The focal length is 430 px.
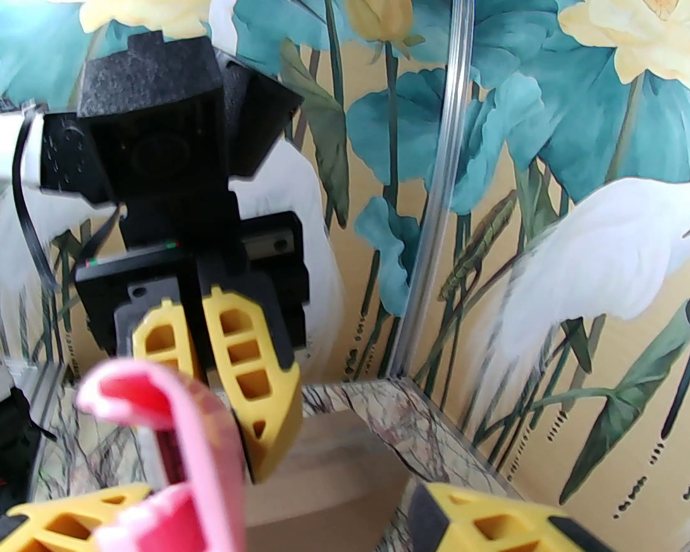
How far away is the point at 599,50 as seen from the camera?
0.48m

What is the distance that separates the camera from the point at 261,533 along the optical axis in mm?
314

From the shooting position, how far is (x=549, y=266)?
61.5cm

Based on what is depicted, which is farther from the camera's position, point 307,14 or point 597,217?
point 307,14

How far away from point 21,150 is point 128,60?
7.56 inches

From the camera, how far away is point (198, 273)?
15.0 centimetres

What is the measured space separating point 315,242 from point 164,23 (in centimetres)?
49.2

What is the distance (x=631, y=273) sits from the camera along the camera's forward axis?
0.47m

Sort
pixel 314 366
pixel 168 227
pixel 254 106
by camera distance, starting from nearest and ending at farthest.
pixel 168 227 < pixel 254 106 < pixel 314 366

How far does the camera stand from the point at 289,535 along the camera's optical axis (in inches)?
13.22

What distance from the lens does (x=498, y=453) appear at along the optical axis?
2.206 ft

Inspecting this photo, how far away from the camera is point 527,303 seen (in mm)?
656

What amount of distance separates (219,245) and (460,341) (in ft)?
2.35

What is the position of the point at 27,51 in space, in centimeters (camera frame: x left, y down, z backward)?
(52.3, -38.3, -48.0)

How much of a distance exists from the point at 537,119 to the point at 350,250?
0.44 metres

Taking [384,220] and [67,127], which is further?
[384,220]

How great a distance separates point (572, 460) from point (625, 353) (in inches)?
7.21

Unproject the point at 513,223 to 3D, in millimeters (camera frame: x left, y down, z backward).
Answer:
(-294, -87, -690)

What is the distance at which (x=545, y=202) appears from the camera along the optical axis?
2.040 feet

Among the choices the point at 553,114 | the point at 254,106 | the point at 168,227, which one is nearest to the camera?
the point at 168,227

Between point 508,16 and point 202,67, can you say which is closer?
point 202,67

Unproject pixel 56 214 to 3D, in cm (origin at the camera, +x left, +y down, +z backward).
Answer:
(48.9, -10.4, -59.7)

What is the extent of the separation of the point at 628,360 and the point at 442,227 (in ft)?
1.64
